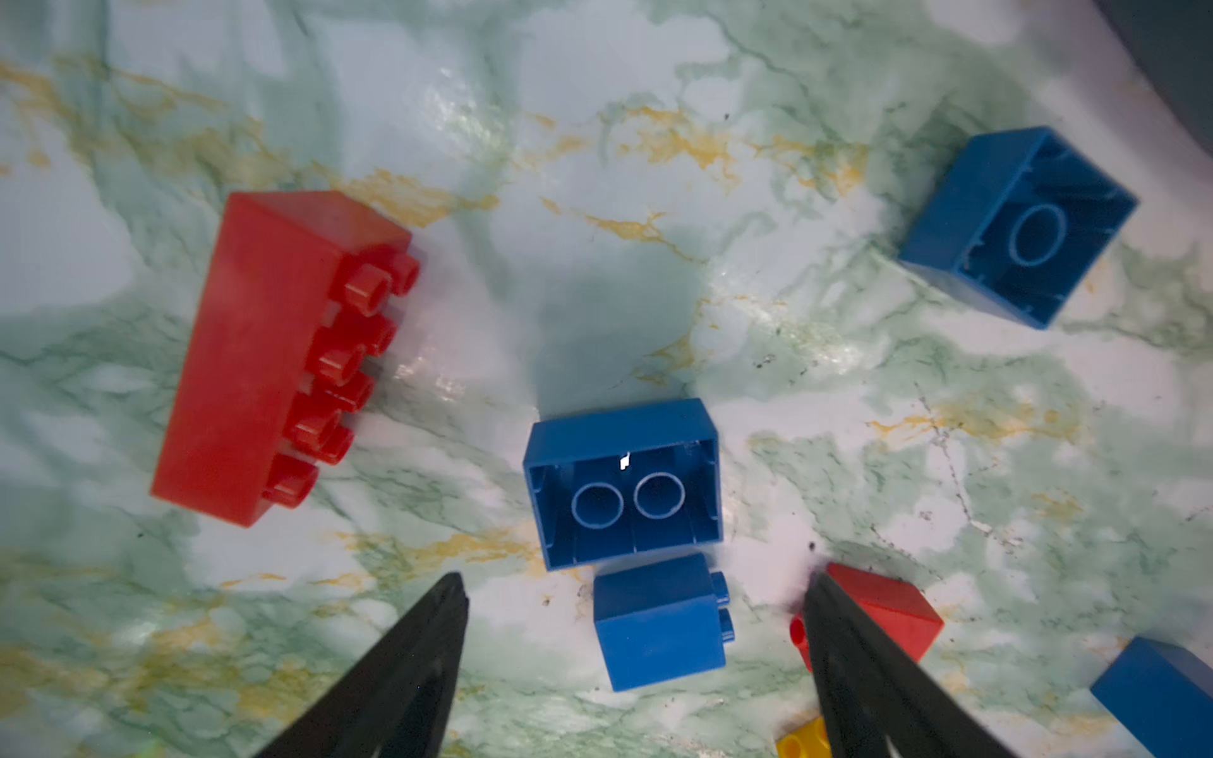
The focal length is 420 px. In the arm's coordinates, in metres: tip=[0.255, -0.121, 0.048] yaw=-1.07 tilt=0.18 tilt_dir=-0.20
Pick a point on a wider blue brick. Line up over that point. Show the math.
Wider blue brick: at (624, 482)
Going straight down, the gripper lands at: (618, 523)
Offset right in the image ≈ 0.002 m
Offset up in the image ≈ 0.010 m
Image right, in the arm's axes = (cos(yaw), sin(yaw)) = (cos(-1.07), sin(-1.07)) = (0.480, -0.877)
Image up, in the arm's axes = (-sin(yaw), cos(yaw)) = (0.877, 0.480)
Move = offset right × image right + offset up × image up = 0.002 × (0.480, -0.877) + 0.010 × (0.877, 0.480) = (0.010, 0.003) m
Target = tip + move = (0.255, -0.121) + (0.010, 0.003) = (0.265, -0.118) m
Distance to move = √(0.010² + 0.003²) = 0.010 m
Lined up before the move (within 0.02 m)? 0.010 < 0.02, so yes
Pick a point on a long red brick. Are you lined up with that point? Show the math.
Long red brick: at (275, 354)
Going straight down, the gripper lands at: (618, 523)
Offset right in the image ≈ -0.067 m
Offset up in the image ≈ 0.052 m
Image right, in the arm's axes = (cos(yaw), sin(yaw)) = (cos(-1.07), sin(-1.07)) = (0.480, -0.877)
Image up, in the arm's axes = (-sin(yaw), cos(yaw)) = (0.877, 0.480)
Move = offset right × image right + offset up × image up = -0.067 × (0.480, -0.877) + 0.052 × (0.877, 0.480) = (0.013, 0.084) m
Target = tip + move = (0.255, -0.121) + (0.013, 0.084) = (0.268, -0.037) m
Distance to move = √(0.013² + 0.084²) = 0.085 m
Lined up (within 0.02 m)? 0.085 ≥ 0.02, so no
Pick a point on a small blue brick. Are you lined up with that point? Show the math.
Small blue brick: at (659, 624)
Going straight down, the gripper lands at: (618, 523)
Offset right in the image ≈ 0.013 m
Offset up in the image ≈ -0.040 m
Image right, in the arm's axes = (cos(yaw), sin(yaw)) = (cos(-1.07), sin(-1.07)) = (0.480, -0.877)
Image up, in the arm's axes = (-sin(yaw), cos(yaw)) = (0.877, 0.480)
Move = offset right × image right + offset up × image up = 0.013 × (0.480, -0.877) + (-0.040) × (0.877, 0.480) = (-0.029, -0.031) m
Target = tip + move = (0.255, -0.121) + (-0.029, -0.031) = (0.226, -0.152) m
Distance to move = √((-0.029)² + (-0.031)²) = 0.042 m
Lined up (within 0.02 m)? 0.042 ≥ 0.02, so no
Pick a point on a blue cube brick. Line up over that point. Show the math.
Blue cube brick: at (1018, 226)
Going straight down, the gripper lands at: (618, 523)
Offset right in the image ≈ 0.091 m
Offset up in the image ≈ 0.073 m
Image right, in the arm's axes = (cos(yaw), sin(yaw)) = (cos(-1.07), sin(-1.07)) = (0.480, -0.877)
Image up, in the arm's axes = (-sin(yaw), cos(yaw)) = (0.877, 0.480)
Move = offset right × image right + offset up × image up = 0.091 × (0.480, -0.877) + 0.073 × (0.877, 0.480) = (0.108, -0.045) m
Target = tip + move = (0.255, -0.121) + (0.108, -0.045) = (0.363, -0.166) m
Distance to move = √(0.108² + (-0.045)²) = 0.117 m
Lined up before the move (within 0.02 m)? 0.117 ≥ 0.02, so no
